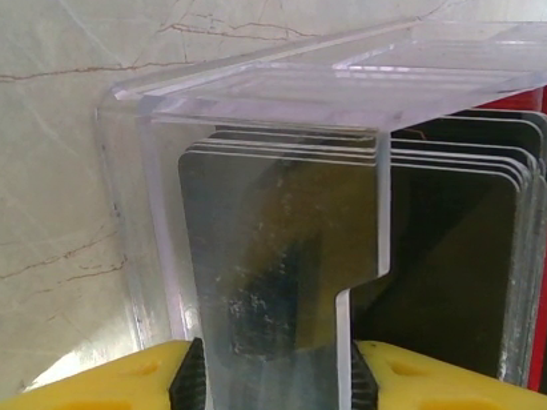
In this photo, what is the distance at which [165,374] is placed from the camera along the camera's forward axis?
3.01 inches

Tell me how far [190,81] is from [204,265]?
0.112 feet

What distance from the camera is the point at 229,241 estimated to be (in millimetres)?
89

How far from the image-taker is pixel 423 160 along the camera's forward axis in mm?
77

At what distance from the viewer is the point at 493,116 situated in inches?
3.23

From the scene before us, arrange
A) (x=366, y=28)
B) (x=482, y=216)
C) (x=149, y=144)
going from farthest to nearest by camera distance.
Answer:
(x=366, y=28), (x=149, y=144), (x=482, y=216)

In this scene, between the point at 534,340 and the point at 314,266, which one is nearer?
the point at 314,266

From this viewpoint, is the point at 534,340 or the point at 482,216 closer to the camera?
the point at 482,216

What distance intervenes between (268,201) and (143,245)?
0.031m

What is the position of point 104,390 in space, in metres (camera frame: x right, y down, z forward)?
(-0.023, 0.025, 0.072)

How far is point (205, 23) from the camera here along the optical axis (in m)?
0.097

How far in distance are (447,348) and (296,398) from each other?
0.091 ft

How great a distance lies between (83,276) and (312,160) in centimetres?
4.7

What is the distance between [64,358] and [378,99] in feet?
0.237

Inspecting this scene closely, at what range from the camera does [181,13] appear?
9.3cm

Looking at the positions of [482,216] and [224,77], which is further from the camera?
[224,77]

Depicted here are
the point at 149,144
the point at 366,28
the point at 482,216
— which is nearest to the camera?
the point at 482,216

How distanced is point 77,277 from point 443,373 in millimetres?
62

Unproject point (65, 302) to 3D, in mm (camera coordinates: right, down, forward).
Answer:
(-37, 17, 93)

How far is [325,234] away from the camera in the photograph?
80 mm

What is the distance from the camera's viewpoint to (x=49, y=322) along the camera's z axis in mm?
92

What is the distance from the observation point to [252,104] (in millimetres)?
92

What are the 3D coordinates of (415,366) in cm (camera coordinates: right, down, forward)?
(2.1, 2.4, 7.9)
